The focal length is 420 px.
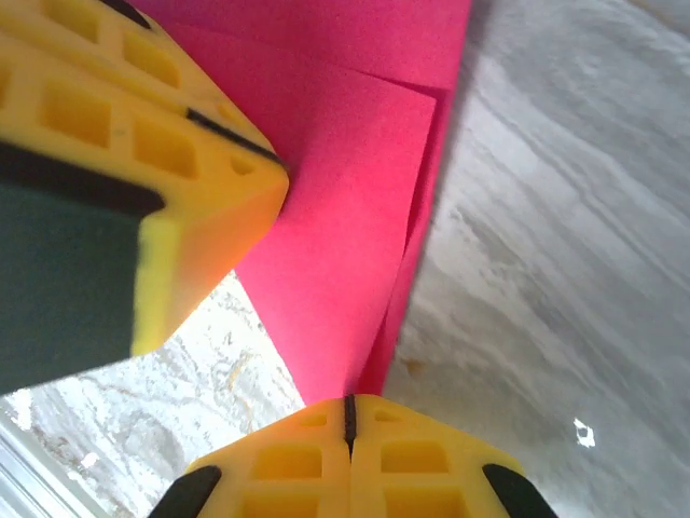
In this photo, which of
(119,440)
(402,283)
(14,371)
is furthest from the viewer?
(119,440)

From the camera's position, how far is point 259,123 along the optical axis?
0.09m

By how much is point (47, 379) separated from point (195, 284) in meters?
0.03

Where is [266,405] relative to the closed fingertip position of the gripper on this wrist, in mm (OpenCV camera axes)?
(-23, 5, 24)

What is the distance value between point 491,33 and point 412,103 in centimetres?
1.6

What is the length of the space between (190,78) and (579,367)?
0.292ft

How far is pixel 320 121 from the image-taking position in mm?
80

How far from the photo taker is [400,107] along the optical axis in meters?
0.07

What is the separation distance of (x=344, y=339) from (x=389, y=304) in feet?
0.05

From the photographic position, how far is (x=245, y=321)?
0.11m

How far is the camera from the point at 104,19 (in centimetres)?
6.8

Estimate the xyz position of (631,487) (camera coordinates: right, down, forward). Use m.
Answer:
(0.053, 0.042, 0.078)

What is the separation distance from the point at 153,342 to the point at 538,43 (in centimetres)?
7.8

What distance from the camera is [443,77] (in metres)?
0.07

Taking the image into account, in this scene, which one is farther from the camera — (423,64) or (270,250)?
(270,250)

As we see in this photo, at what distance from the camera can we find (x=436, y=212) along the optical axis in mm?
78

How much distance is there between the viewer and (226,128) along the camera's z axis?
76 mm

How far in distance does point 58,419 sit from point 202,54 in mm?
178

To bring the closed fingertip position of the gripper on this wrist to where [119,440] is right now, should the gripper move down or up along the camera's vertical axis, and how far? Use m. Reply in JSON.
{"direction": "down", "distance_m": 0.036}

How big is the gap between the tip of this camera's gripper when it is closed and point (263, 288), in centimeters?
3.6

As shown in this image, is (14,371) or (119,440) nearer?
(14,371)

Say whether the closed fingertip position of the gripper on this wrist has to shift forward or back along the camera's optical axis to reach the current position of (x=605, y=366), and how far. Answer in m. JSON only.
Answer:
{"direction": "back", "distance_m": 0.020}

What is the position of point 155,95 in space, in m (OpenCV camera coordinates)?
(-0.031, -0.026, 0.067)

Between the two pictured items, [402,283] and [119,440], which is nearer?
[402,283]

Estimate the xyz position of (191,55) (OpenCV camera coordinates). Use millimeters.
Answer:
(-33, -43, 88)

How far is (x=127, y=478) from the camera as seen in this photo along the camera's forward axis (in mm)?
172

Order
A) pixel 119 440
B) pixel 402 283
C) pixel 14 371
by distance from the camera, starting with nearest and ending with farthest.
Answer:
1. pixel 14 371
2. pixel 402 283
3. pixel 119 440
